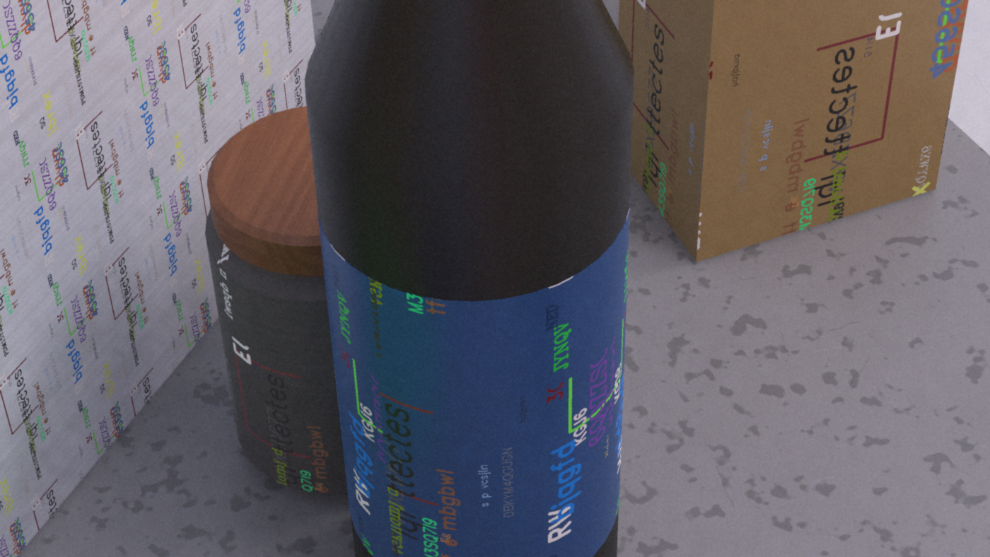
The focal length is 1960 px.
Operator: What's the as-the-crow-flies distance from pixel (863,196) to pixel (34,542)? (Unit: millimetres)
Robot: approx. 306 millimeters
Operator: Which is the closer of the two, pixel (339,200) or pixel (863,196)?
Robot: pixel (339,200)
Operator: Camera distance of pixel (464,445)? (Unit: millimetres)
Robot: approx. 482 millimeters
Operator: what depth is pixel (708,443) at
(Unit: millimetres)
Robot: approx. 616 millimeters
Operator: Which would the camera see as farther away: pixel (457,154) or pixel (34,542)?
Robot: pixel (34,542)
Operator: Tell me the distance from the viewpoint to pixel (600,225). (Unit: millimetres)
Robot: approx. 451 millimeters
